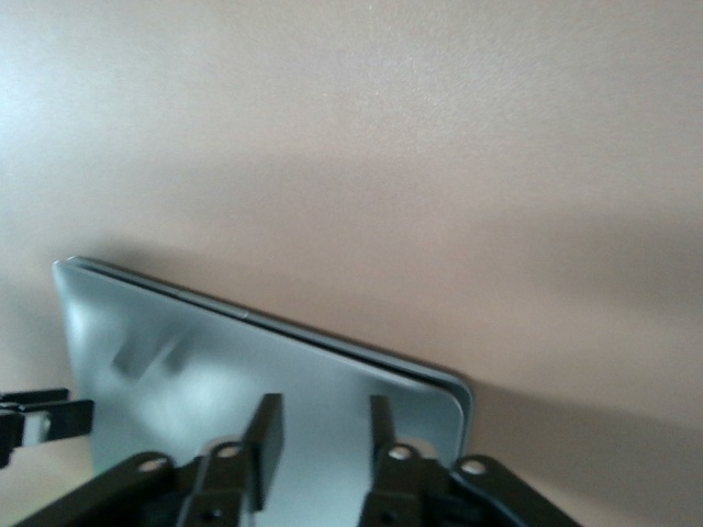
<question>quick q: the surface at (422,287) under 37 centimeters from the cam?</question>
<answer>yes</answer>
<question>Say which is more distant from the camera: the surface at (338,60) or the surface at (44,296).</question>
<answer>surface at (44,296)</answer>
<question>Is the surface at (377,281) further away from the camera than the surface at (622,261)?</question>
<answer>yes</answer>
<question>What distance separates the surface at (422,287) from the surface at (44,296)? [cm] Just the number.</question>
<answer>33.6</answer>
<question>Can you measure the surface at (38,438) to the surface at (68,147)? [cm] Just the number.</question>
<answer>20.3</answer>
